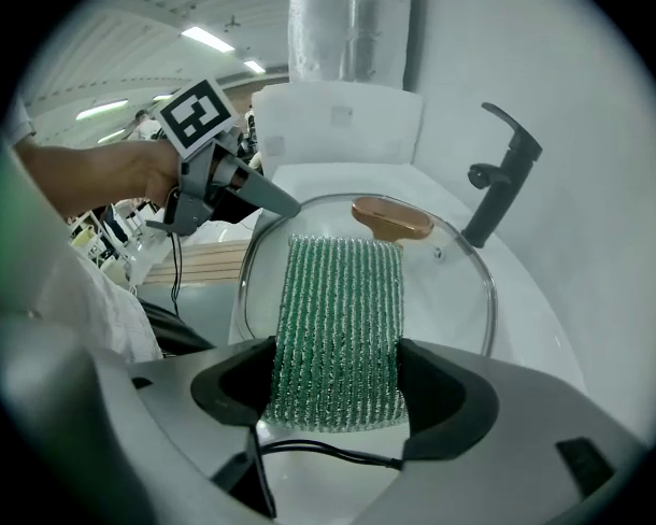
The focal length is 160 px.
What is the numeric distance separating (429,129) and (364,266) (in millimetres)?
545

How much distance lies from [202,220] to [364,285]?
187 millimetres

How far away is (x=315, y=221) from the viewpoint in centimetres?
25.0

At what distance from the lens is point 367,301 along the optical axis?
103mm

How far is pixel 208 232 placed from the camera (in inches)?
72.79

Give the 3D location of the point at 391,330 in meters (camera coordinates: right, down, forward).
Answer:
(0.041, 0.045, 0.097)

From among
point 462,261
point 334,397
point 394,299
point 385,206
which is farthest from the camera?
point 462,261

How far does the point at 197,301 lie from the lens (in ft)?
3.468

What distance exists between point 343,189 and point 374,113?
296mm

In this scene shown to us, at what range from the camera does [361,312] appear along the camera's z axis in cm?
10.1

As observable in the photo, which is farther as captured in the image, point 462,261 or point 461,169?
point 461,169

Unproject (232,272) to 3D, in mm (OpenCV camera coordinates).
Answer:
(-821, 91, 1298)

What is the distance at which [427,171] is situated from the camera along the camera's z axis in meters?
0.410

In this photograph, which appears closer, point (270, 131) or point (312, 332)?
point (312, 332)

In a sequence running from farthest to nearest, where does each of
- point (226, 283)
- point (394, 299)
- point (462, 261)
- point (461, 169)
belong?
point (226, 283), point (461, 169), point (462, 261), point (394, 299)

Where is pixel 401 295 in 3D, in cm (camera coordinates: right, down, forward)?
(5.1, 2.3, 10.5)

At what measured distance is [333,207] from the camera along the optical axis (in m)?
0.270

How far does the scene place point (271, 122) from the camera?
0.364 m

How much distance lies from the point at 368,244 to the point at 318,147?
1.527 ft

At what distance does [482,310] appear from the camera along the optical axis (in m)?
0.142

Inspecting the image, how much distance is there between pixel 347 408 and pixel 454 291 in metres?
0.207

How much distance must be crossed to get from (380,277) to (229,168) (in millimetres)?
177

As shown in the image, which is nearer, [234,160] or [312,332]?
[312,332]
